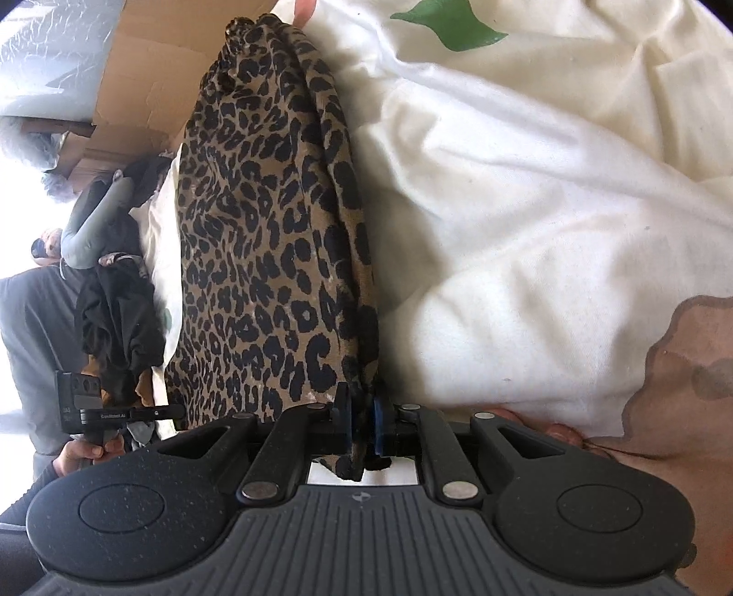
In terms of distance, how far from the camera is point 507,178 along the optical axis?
0.371 ft

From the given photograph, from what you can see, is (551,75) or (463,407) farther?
(463,407)

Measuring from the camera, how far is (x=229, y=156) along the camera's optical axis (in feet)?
0.787

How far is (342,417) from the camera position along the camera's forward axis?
101 mm

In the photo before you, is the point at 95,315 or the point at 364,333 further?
the point at 95,315

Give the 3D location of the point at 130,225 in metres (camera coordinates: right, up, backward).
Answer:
(-0.480, 0.179, -0.557)

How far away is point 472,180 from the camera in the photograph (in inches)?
4.91

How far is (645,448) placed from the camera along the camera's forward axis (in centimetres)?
8.3

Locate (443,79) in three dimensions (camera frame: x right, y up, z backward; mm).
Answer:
(24, 73, -86)

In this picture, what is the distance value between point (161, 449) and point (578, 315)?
0.121 metres

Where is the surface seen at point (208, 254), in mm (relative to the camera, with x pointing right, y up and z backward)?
(-147, 55, -291)

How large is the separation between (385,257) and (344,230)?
0.110 feet

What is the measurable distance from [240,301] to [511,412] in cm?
20.3

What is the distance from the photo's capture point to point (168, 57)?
1.217 ft

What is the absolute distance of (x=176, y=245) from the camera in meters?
0.438

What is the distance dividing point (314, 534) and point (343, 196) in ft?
0.407

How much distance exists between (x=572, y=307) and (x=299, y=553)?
0.100 meters

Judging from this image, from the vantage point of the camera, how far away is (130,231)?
0.556m

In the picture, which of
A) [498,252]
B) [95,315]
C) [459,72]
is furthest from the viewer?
[95,315]

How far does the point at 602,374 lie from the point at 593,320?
1.7cm

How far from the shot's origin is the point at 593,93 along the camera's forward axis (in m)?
0.080

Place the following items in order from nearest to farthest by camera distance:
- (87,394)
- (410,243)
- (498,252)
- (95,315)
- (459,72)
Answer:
(459,72) → (498,252) → (410,243) → (87,394) → (95,315)

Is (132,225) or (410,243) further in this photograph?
(132,225)
